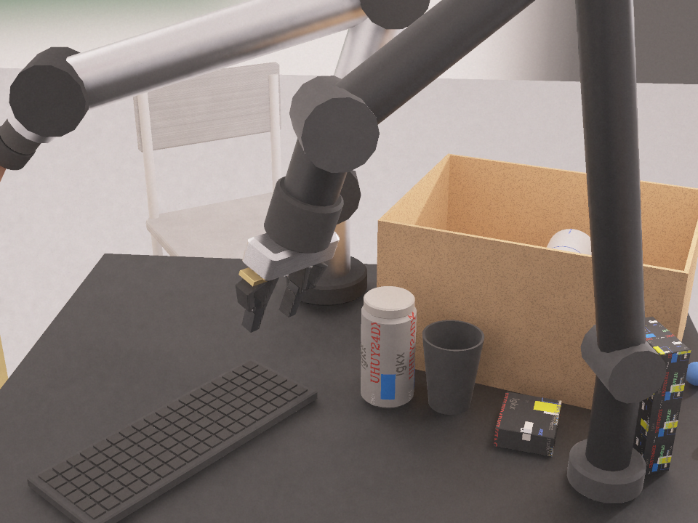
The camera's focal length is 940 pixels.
Relative to the camera, the cup at 451,365 sits at a depth of 1188mm.
The distance from the jar at 388,346 to the box at 528,423 is 199mm.
By my estimate, the jar at 388,346 is 1197mm from the camera.
